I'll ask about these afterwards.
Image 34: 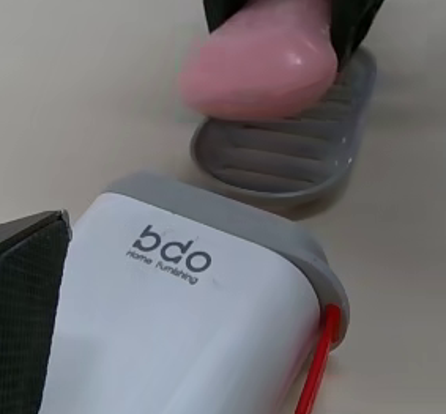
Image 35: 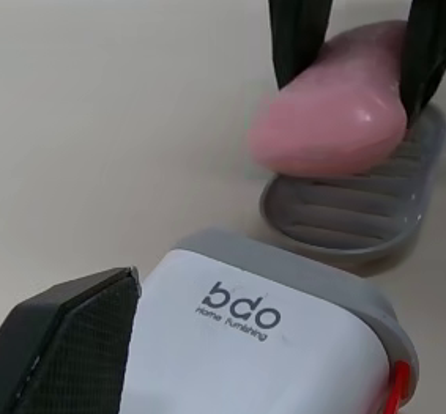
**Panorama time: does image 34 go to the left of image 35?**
no

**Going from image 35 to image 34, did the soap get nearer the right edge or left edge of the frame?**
left edge

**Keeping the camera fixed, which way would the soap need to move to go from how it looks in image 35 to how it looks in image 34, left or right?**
left

